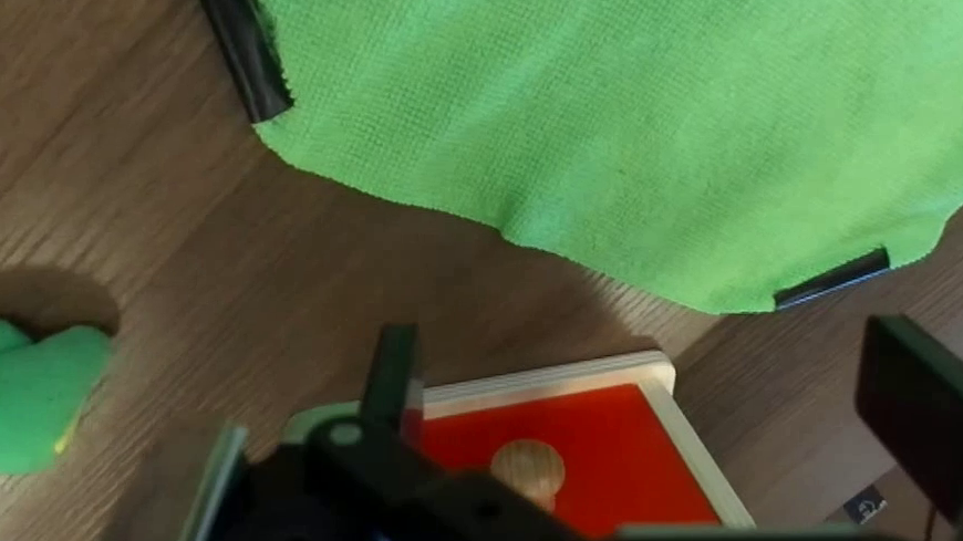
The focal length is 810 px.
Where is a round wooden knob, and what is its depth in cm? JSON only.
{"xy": [529, 467], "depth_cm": 24.7}
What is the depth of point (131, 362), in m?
0.262
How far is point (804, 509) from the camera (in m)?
0.408
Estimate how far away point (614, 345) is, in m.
0.310
